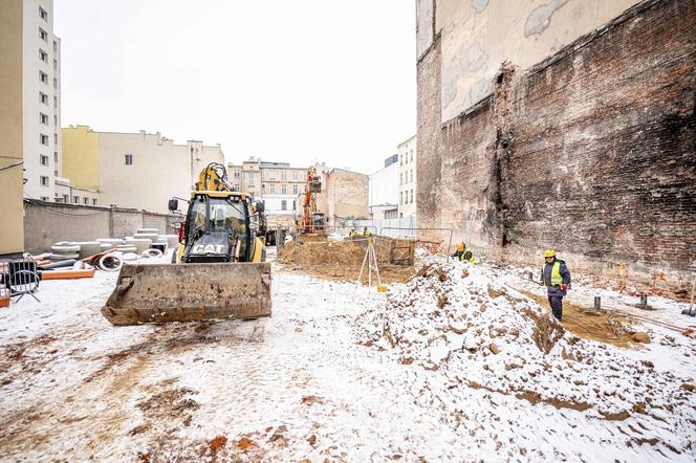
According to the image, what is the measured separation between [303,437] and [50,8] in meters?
51.2

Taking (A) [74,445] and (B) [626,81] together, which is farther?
(B) [626,81]

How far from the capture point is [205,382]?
3793 millimetres

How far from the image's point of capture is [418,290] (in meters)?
5.92

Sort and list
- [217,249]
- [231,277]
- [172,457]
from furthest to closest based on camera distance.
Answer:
[217,249] → [231,277] → [172,457]

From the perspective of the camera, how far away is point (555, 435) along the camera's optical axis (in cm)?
305

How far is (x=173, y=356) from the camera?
4523 millimetres

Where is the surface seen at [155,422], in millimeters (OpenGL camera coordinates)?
(-1992, -1981, -3051)

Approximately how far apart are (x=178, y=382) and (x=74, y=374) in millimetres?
1551

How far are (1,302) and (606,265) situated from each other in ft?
52.2

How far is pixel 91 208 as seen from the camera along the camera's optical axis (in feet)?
56.0

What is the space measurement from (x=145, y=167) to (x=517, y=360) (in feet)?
156

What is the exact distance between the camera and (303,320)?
636cm

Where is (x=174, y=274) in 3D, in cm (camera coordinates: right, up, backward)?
(-280, -70, -475)

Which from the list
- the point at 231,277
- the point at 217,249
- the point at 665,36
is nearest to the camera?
the point at 231,277

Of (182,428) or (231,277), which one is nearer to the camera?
(182,428)

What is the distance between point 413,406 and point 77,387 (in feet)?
13.7

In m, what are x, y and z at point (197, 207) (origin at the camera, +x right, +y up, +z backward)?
(-3.64, 0.57, -7.12)

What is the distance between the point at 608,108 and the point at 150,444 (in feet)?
40.6

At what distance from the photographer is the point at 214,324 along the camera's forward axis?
5910mm

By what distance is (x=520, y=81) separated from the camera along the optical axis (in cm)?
1152

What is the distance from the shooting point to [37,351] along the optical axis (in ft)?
15.4

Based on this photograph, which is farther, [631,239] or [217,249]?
[631,239]
